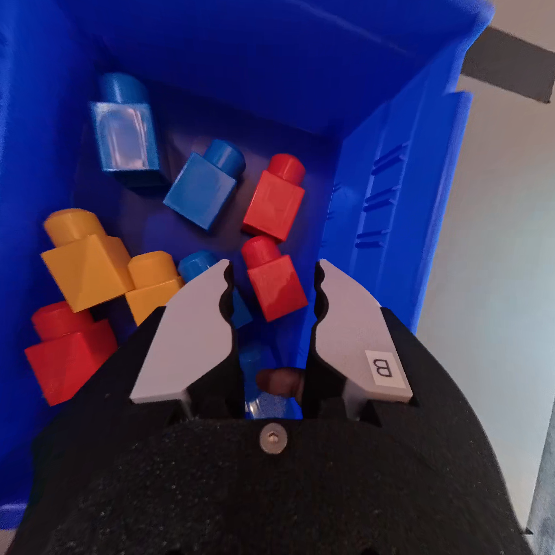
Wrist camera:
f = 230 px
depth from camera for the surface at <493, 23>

8.3 in

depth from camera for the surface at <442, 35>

4.2 in

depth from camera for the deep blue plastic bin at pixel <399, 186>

4.8 in

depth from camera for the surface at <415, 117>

4.8 in

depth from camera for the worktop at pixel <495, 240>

9.1 in

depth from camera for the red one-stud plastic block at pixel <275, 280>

6.2 in

